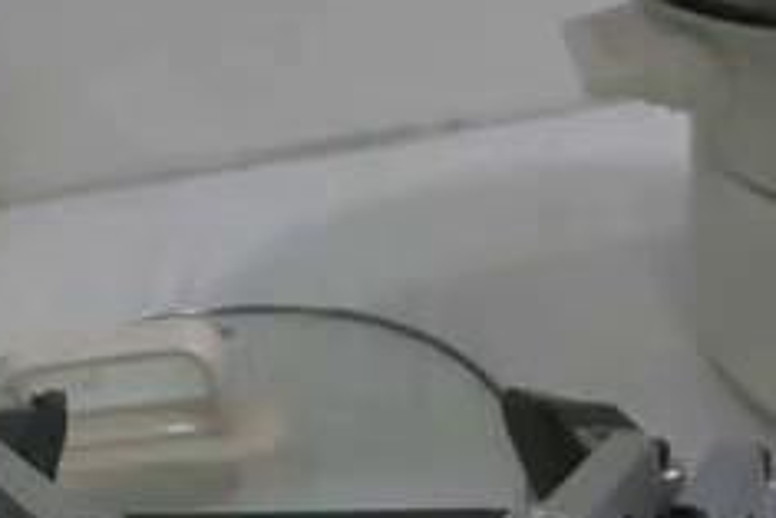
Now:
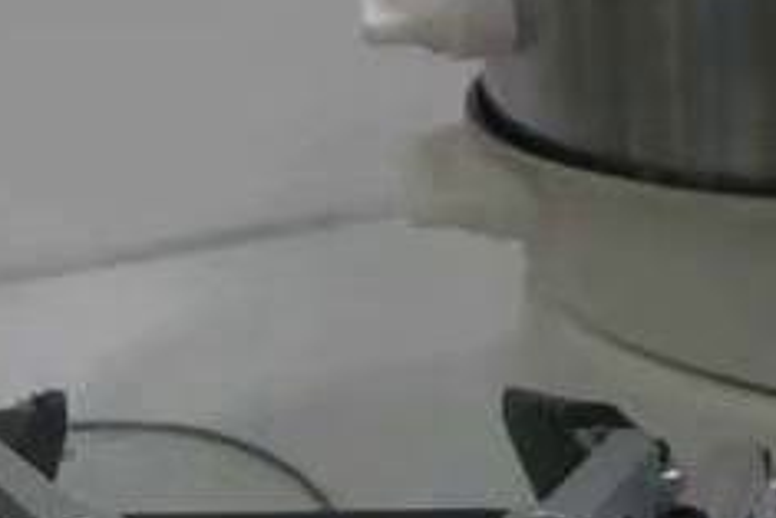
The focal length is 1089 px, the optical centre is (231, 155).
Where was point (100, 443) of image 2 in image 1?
[253, 327]
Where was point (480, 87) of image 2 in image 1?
out of view
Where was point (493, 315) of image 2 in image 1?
[642, 208]
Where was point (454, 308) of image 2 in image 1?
[600, 203]
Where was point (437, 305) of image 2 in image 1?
[583, 200]
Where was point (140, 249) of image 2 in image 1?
[278, 151]
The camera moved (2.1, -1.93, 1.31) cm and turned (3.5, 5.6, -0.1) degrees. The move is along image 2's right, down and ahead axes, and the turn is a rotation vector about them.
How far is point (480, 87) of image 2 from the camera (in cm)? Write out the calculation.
Same point in image 1: out of view, so can't triangulate
Depth ≈ 38.3 cm
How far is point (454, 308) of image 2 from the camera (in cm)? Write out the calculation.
Same point in image 1: (600, 203)
Lens distortion: small
Without the rotation = (600, 203) rotated by (-3.5, -5.6, 0.1) degrees = (486, 268)
Parallax in y = 268 − 308 = -40 px
Pixels from centre = 268 − 155 = 113 px
Depth = (focal length × move down − pixels from centre × move ahead) / parallax = (1089 × (-1.93) − 113 × 1.31) / (-40) = (-2101.77 − 148.03) / (-40) = -2249.8 / (-40) = 56.2 cm
